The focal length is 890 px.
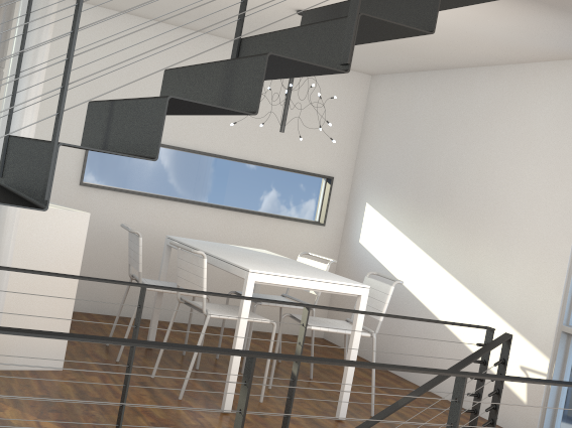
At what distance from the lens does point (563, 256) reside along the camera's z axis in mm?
5060

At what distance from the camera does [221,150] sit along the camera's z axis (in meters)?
6.85

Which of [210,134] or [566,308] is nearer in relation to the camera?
[566,308]

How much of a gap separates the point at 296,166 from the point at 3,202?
5.08 m

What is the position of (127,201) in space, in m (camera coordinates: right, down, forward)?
(-1.17, -0.09, 6.58)

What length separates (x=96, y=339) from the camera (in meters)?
2.16

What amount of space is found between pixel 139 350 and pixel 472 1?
3.50m

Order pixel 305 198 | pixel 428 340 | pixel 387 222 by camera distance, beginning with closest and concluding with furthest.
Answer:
pixel 428 340
pixel 387 222
pixel 305 198

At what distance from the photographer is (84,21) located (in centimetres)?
632

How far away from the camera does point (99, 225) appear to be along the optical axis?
6.51 metres

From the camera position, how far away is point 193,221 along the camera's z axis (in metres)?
6.81

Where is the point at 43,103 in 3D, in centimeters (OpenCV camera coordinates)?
(-170, -78, 626)

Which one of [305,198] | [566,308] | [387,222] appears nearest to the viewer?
[566,308]

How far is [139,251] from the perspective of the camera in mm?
5154

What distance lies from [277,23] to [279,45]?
9.69 ft

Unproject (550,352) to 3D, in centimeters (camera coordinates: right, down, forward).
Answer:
(148, 78, 504)

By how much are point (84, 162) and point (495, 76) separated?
2.93m

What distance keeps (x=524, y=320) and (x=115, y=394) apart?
2408mm

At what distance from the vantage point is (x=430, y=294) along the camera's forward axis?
6.14 m

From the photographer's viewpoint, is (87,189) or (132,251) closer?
(132,251)

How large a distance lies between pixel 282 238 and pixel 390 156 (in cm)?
108

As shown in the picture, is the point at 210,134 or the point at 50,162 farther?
the point at 210,134

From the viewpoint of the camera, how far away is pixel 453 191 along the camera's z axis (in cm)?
608
